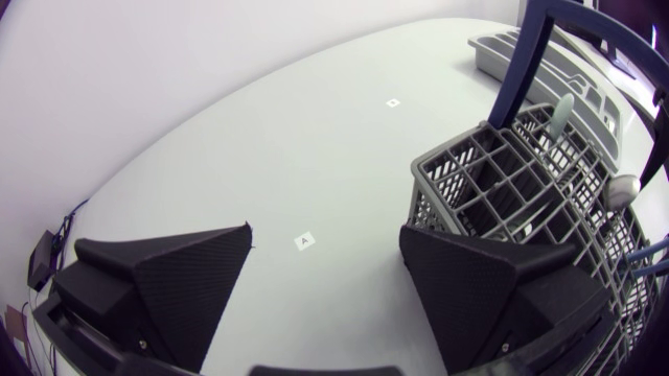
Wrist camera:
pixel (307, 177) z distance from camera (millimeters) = 277
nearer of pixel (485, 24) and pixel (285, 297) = pixel (285, 297)
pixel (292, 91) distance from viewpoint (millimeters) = 405
